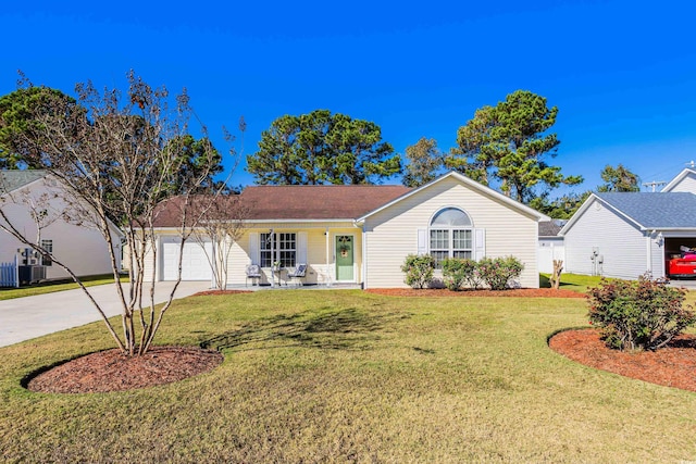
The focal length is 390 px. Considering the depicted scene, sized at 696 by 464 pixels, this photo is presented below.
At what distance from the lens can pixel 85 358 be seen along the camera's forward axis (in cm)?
564

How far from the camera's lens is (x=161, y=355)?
555cm

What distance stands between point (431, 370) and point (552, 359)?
194 cm

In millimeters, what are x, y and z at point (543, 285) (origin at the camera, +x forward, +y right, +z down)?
(16109, 8097, 2210)

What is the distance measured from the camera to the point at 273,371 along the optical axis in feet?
16.8

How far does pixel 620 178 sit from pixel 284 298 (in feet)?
134

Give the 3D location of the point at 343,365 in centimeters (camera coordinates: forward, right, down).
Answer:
(534, -7, 184)

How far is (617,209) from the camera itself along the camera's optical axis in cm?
1911

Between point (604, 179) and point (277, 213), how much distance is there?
3802cm

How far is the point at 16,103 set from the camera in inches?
1114

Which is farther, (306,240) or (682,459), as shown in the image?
(306,240)

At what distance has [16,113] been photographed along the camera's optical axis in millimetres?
27406

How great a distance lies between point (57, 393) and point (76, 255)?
70.3ft

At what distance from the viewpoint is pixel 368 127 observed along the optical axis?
34312 millimetres

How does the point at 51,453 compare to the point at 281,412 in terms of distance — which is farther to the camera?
the point at 281,412

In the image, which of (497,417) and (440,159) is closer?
(497,417)

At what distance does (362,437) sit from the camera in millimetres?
3369

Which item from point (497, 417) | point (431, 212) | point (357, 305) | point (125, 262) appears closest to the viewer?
point (497, 417)

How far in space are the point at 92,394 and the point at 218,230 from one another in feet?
33.8

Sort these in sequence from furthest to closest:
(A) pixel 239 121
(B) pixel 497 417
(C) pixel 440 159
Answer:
(C) pixel 440 159
(A) pixel 239 121
(B) pixel 497 417

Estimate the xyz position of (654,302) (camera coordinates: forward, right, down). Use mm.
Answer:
(5613, 4425, 1022)

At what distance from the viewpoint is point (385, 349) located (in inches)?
244

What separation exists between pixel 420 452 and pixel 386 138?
32.9 metres
